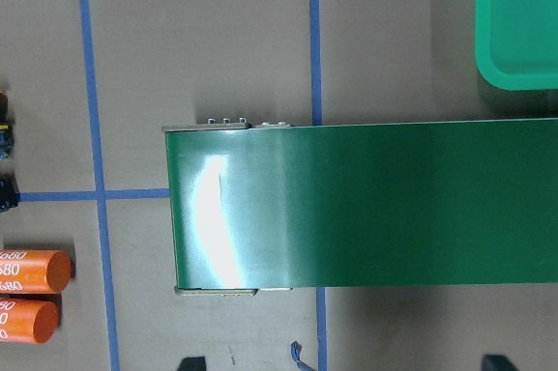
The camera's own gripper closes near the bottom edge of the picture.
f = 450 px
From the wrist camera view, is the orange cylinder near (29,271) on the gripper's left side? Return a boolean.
True

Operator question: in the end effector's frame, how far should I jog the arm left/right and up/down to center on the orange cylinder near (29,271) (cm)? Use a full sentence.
It's 30.6 centimeters left and 4.8 centimeters down in the gripper's frame.

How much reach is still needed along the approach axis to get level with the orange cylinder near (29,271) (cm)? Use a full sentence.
Along the gripper's pointing direction, the orange cylinder near (29,271) lies ahead of the fingertips by 30.0 centimeters.

